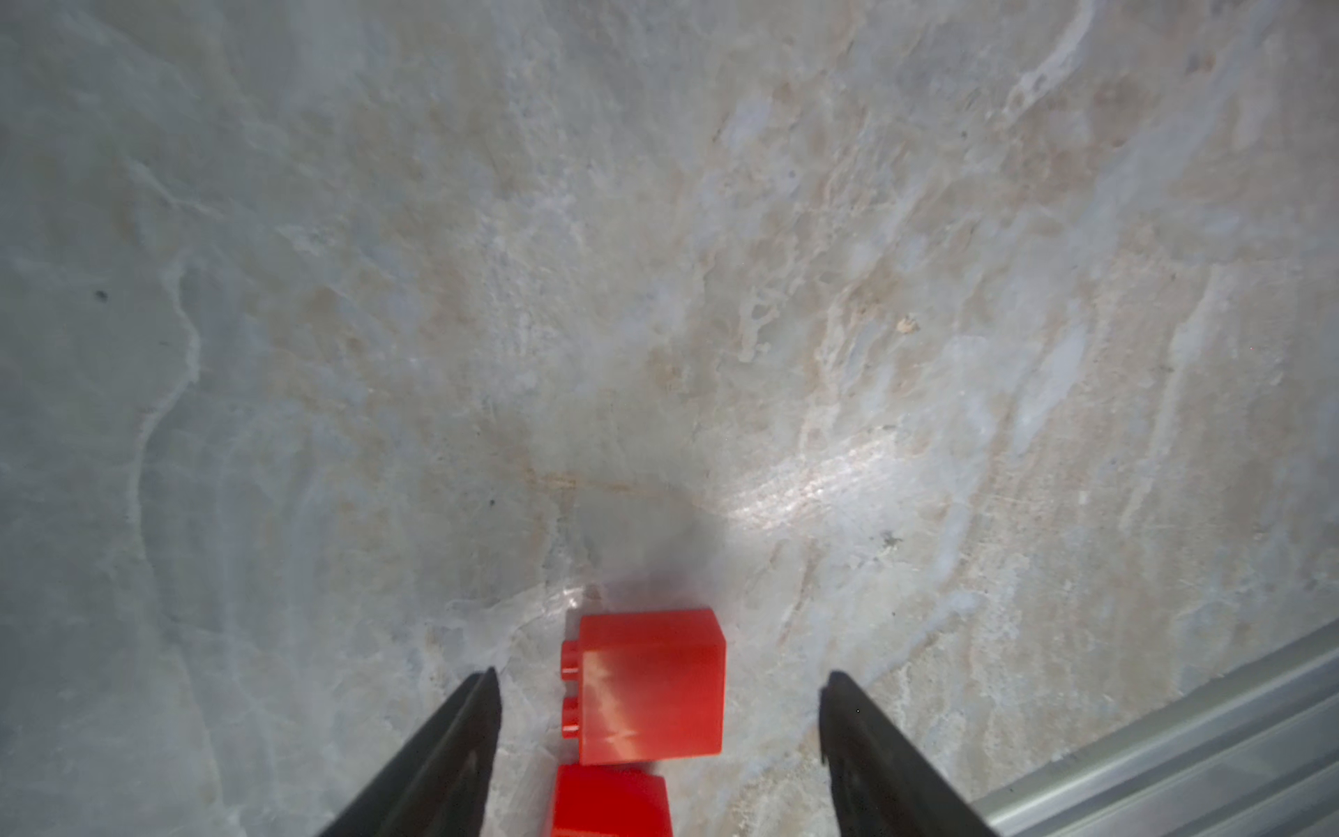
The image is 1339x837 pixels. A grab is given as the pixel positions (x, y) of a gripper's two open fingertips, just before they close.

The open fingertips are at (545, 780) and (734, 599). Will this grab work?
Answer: No

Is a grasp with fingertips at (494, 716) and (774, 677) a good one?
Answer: Yes

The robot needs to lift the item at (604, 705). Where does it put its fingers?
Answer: [[526, 678], [748, 676]]

